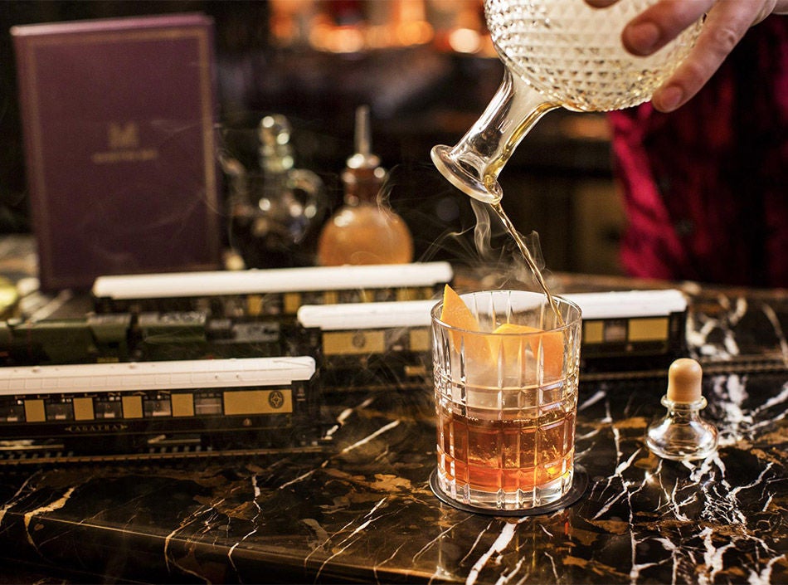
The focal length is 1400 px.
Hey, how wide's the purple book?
8.0 inches
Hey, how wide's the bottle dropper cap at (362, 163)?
1.2 inches
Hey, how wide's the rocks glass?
3.0 inches
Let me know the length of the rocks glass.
4.7 inches
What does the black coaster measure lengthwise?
3.2 inches
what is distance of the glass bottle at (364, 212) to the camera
42.2 inches
